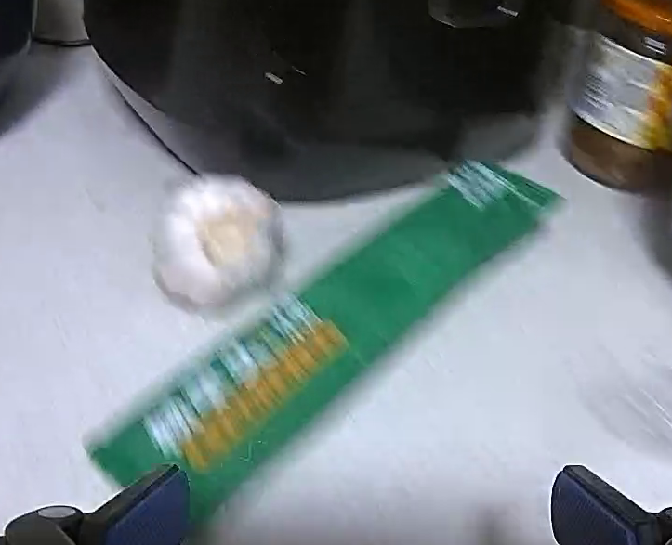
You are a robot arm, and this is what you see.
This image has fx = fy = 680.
(1) distance camera the spot at pixel (x=394, y=375)
Measure in cm.
Solution: 28
(2) Give me the direct distance from the spot at pixel (x=333, y=451) to the spot at pixel (x=464, y=264). Measure in cm.
Solution: 11
(3) distance from camera to the spot at pixel (x=333, y=451) in cm?
Solution: 24
(4) What depth does the camera see the spot at pixel (x=322, y=130) at in cm?
Solution: 33
(5) What is the depth value of the spot at pixel (x=300, y=518) in cm?
Solution: 22
(6) Which is closer to the camera if you compare the spot at pixel (x=154, y=177) and the spot at pixel (x=445, y=283)?
Solution: spot at pixel (x=445, y=283)
